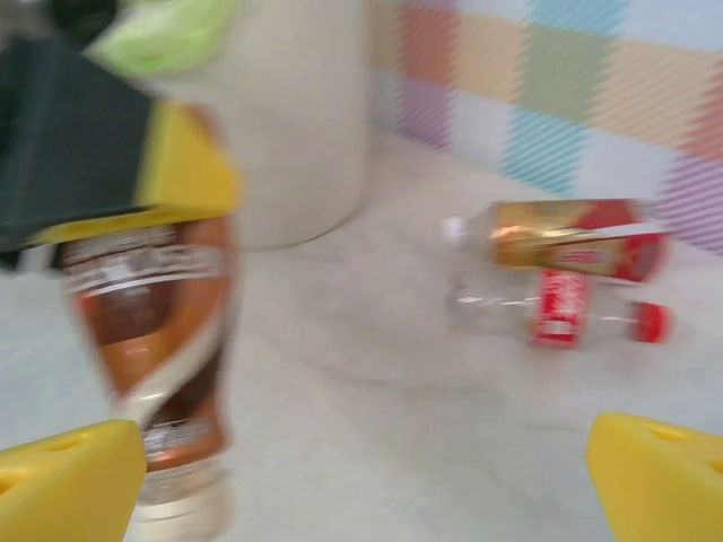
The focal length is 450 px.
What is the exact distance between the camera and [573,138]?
1.567ft

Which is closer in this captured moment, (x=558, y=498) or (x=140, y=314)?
(x=140, y=314)

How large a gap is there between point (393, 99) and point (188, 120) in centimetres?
54.1

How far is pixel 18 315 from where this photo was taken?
17.66 inches

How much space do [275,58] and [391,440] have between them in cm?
30.1

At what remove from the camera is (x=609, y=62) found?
41.5 cm

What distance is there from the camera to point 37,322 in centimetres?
43.8

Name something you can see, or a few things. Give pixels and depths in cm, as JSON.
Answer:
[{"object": "held bottle", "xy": [158, 339], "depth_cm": 14.9}]

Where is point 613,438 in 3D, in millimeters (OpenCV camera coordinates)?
(49, 31, 83)

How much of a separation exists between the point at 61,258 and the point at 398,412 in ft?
0.82

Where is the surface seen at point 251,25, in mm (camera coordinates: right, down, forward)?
(-75, -176, 314)

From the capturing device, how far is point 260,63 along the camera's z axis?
0.34 meters

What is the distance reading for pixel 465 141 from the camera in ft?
1.91

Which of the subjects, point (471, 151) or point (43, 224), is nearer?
point (43, 224)

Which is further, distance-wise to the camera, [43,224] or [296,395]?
[296,395]

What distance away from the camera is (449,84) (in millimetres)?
555

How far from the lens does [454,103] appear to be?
1.854 ft
